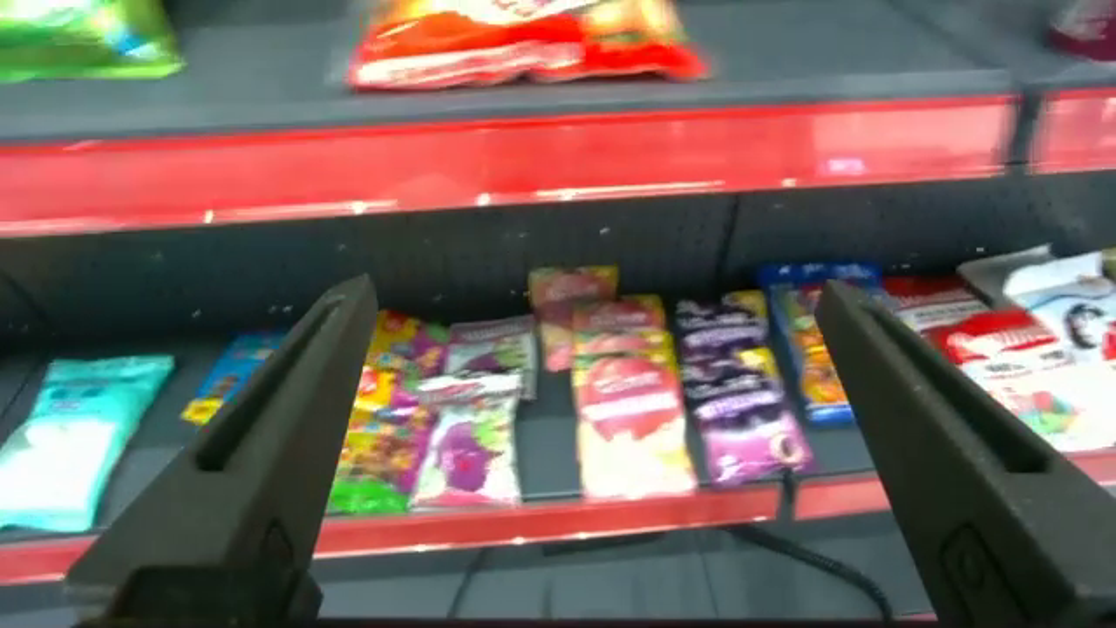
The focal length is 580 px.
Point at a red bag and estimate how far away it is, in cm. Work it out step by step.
Location: (440, 42)
Endpoints: (360, 44), (684, 44)
Apparent size = 684 - 360 = 324 px
Physical size ≈ 16.5 cm
Distance = focal length · physical size / apparent size = 580 · 16.5 / 324 = 29.5 cm
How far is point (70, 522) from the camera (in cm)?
57.4
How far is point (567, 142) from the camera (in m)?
0.27
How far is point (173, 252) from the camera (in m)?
0.67
